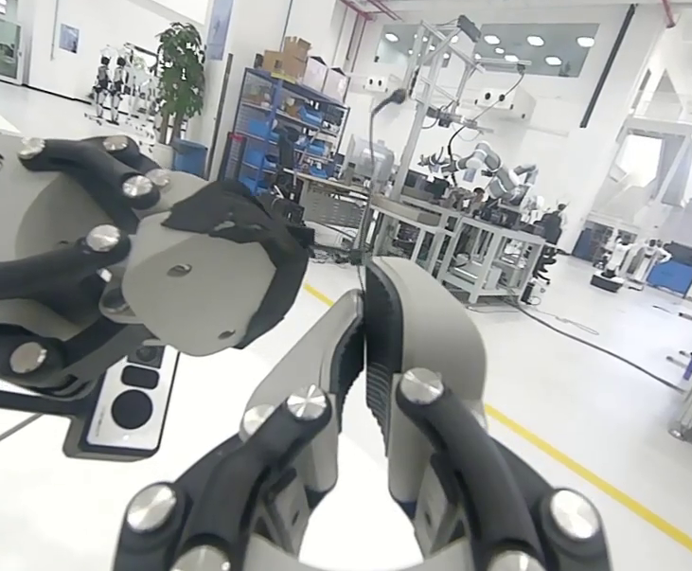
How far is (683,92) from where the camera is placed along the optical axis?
5.887 m

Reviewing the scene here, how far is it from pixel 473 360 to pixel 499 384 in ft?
8.826

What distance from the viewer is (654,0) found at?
5235 millimetres

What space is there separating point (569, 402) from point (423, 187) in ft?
8.353

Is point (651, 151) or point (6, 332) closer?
point (6, 332)

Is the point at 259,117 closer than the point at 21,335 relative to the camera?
No

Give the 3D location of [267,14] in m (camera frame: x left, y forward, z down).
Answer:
(0.838, 4.610, -2.951)

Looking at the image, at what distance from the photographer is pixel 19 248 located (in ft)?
0.376

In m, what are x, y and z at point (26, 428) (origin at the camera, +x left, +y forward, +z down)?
(0.314, 0.430, 0.141)

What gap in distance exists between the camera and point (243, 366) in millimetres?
666

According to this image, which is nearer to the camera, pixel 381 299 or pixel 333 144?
pixel 381 299

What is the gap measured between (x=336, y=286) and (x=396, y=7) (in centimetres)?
528.1

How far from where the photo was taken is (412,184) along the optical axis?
445.0cm

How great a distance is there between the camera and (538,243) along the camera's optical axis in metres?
4.059

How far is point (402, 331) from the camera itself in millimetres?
97

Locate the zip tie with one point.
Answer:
[372,198]

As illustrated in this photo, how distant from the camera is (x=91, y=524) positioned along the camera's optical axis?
1.179 ft

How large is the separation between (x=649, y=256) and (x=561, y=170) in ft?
5.946
